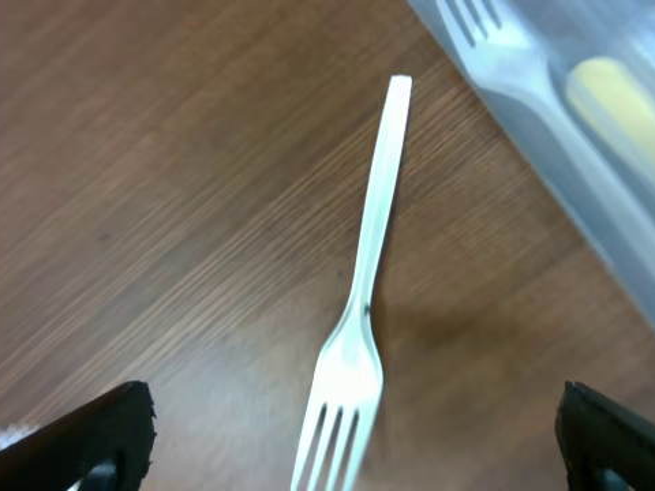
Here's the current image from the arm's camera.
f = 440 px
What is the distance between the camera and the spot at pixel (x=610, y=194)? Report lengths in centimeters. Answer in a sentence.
The camera is 16.2 cm from the spot at pixel (x=610, y=194).
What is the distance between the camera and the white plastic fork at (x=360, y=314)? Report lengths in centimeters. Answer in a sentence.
The camera is 17.7 cm from the white plastic fork at (x=360, y=314).
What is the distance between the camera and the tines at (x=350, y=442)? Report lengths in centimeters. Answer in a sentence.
The camera is 17.0 cm from the tines at (x=350, y=442).
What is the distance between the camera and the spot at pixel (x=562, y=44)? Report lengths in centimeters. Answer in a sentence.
The camera is 17.5 cm from the spot at pixel (x=562, y=44).
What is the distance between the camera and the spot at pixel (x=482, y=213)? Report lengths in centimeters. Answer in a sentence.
The camera is 17.3 cm from the spot at pixel (x=482, y=213).
